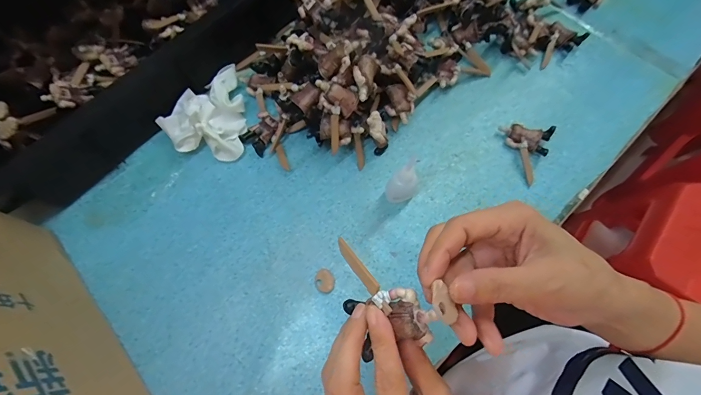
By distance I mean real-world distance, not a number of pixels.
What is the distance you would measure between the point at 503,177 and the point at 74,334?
1.506 feet

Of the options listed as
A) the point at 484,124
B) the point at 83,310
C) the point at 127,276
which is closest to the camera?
the point at 83,310

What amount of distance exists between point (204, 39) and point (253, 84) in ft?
0.269

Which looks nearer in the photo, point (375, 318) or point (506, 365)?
point (375, 318)

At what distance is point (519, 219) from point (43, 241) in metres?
0.441

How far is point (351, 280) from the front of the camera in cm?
37.2

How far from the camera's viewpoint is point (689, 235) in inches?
27.75

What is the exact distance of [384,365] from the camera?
0.626ft

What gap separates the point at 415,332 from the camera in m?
0.193

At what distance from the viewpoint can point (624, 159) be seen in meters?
1.367

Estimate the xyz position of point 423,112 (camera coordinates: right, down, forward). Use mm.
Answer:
(95, -110, 448)

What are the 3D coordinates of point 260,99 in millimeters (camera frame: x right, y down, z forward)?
(-112, -122, 433)

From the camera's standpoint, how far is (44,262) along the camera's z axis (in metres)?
0.331

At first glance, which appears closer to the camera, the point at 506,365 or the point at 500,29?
the point at 506,365

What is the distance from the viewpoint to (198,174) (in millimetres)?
412

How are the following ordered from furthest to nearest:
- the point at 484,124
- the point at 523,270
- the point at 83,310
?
the point at 484,124, the point at 83,310, the point at 523,270

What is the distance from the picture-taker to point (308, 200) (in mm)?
404

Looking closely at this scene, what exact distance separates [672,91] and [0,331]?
73.5 centimetres

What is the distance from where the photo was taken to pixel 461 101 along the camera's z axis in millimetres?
455

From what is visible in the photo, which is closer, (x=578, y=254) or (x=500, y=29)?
(x=578, y=254)

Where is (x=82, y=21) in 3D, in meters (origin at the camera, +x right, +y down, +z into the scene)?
(-0.375, -0.247, 0.486)

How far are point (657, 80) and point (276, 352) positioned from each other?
0.595 m

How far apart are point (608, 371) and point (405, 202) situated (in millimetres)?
230
